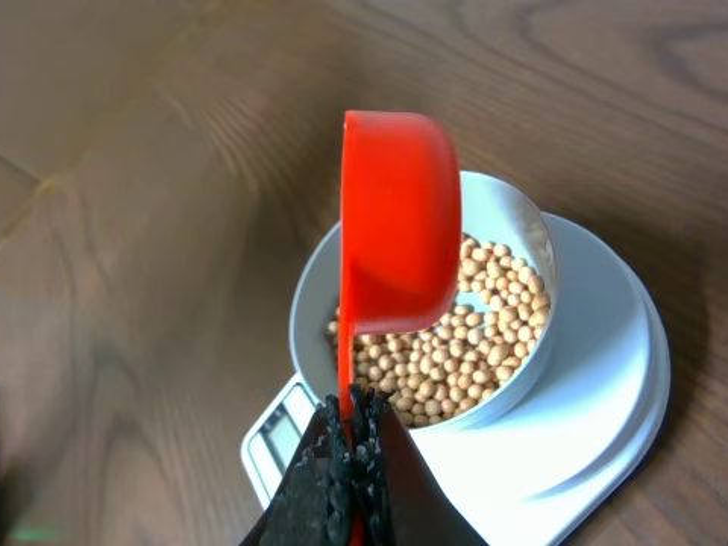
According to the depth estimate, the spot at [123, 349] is 18 inches from the camera.
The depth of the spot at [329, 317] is 10 inches.
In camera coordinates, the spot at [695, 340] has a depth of 9 inches.
